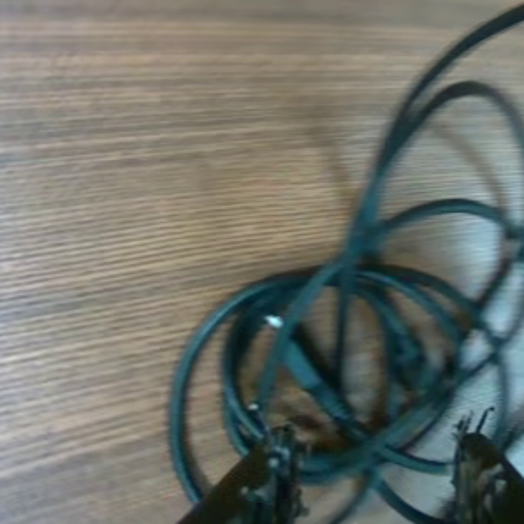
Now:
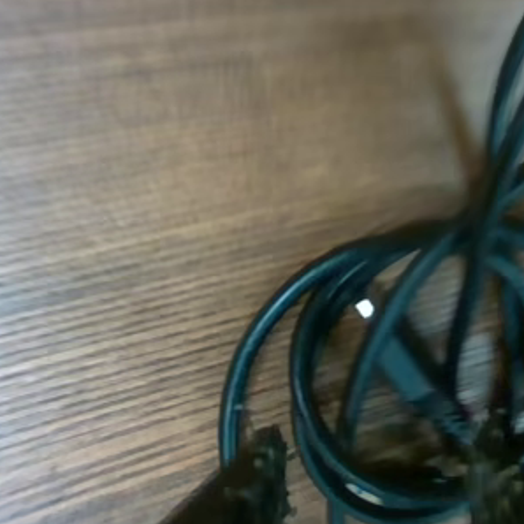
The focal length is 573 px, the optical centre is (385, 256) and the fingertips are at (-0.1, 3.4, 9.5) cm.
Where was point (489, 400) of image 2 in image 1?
[373, 403]
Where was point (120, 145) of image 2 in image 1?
[115, 209]
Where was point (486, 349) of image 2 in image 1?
[368, 364]
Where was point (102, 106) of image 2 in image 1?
[106, 185]
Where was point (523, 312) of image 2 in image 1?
[393, 336]
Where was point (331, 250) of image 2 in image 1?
[254, 284]
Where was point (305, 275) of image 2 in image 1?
[235, 300]
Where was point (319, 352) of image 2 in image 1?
[243, 357]
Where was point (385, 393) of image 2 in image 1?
[294, 391]
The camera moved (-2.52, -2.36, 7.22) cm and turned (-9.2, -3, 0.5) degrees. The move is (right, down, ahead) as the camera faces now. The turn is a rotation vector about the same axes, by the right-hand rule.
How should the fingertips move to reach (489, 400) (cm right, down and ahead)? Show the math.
Match in image 1: (373, 403)
Lens distortion: small
With the camera's turn undone = (373, 403) rotated by (9.2, 3, -0.5) degrees = (404, 308)
Parallax in y = 308 - 400 = -92 px
Pixels from centre = 308 - 256 = 52 px
Depth = (focal length * move down - pixels from centre * move ahead) / parallax = (573 * (-2.36) - 52 * 7.22) / (-92) = (-1352.28 - 375.44) / (-92) = -1727.72 / (-92) = 18.8 cm
Right of the camera = (x - centre x) * depth / focal length = (489 - 385) * 18.8 / 573 = 3.4 cm
Down from the camera = (y - centre y) * depth / focal length = (400 - 256) * 18.8 / 573 = 4.7 cm
From the fingertips = (right, down, depth) - fingertips = (3.4, 4.7, 18.8) - (-0.1, 3.4, 9.5) = (3.5, 1.3, 9.3) cm
If I closed now, would that point be between the fingertips? no
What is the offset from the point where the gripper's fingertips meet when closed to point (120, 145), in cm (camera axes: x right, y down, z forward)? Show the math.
Match in image 1: (115, 209)
Lens distortion: small
With the camera's turn undone = (115, 209) rotated by (9.2, 3, -0.5) degrees = (144, 119)
Parallax in y = 119 - 145 = -26 px
Pixels from centre = 119 - 256 = -137 px
Depth = (focal length * move down - pixels from centre * move ahead) / parallax = (573 * (-2.36) - (-137) * 7.22) / (-26) = (-1352.28 - (-989.14)) / (-26) = -363.14 / (-26) = 14.0 cm
Right of the camera = (x - centre x) * depth / focal length = (120 - 385) * 14.0 / 573 = -6.5 cm
Down from the camera = (y - centre y) * depth / focal length = (145 - 256) * 14.0 / 573 = -2.7 cm
From the fingertips = (right, down, depth) - fingertips = (-6.5, -2.7, 14.0) - (-0.1, 3.4, 9.5) = (-6.4, -6.1, 4.5) cm
If I closed now, would that point be between the fingertips? no
